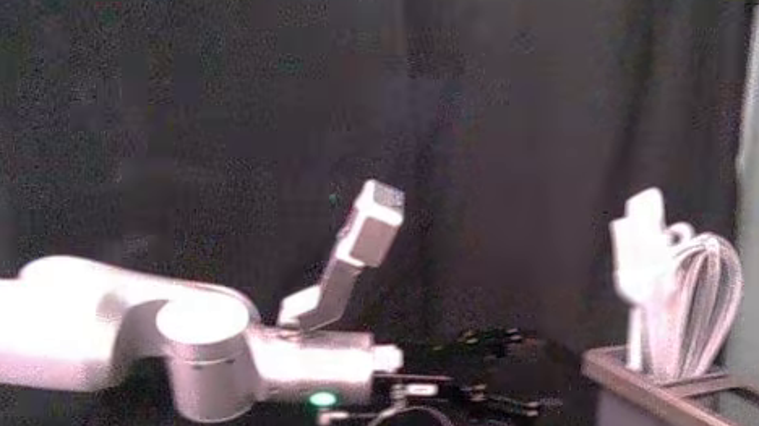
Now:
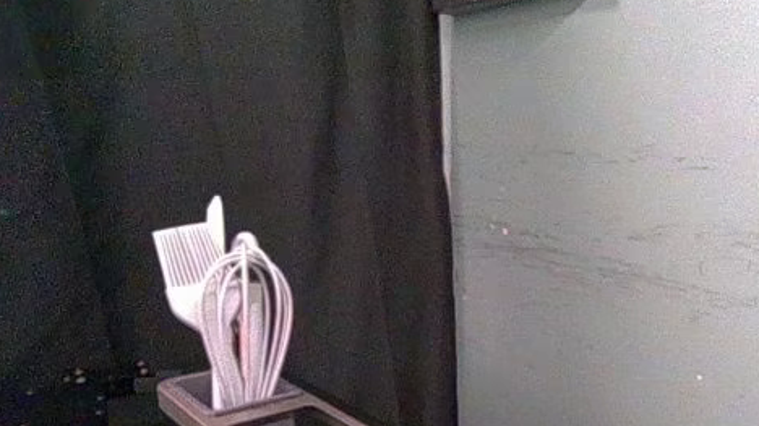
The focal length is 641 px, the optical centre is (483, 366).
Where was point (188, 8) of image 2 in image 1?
[525, 13]
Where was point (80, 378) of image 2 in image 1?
[471, 339]
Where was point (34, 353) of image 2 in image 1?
[368, 317]
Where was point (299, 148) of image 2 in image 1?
[602, 141]
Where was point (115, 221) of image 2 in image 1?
[442, 205]
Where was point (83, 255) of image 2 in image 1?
[414, 234]
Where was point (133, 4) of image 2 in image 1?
[482, 11]
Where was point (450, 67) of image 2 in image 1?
out of view
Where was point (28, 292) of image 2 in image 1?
hidden
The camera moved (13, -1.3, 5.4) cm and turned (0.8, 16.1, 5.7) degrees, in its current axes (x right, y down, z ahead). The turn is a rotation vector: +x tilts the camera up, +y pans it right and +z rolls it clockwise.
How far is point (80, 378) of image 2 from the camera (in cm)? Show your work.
Same point in image 1: (471, 339)
Lens distortion: small
With the camera's turn undone = (471, 339) rotated by (-0.8, -16.1, -5.7) degrees = (283, 358)
Parallax in x = 283 − 80 = 203 px
Pixels from centre = 283 − 483 = -200 px
Depth = (focal length × move right − pixels from centre × move ahead) / parallax = (641 × 13 − (-200) × 5.4) / 203 = (8333 − (-1080)) / 203 = 9413 / 203 = 46.4 cm
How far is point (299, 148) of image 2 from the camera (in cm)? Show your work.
Same point in image 1: (602, 141)
Lens distortion: small
With the camera's turn undone = (602, 141) rotated by (-0.8, -16.1, -5.7) degrees = (398, 151)
Parallax in x = 398 − 299 = 99 px
Pixels from centre = 398 − 483 = -85 px
Depth = (focal length × move right − pixels from centre × move ahead) / parallax = (641 × 13 − (-85) × 5.4) / 99 = (8333 − (-459)) / 99 = 8792 / 99 = 88.8 cm
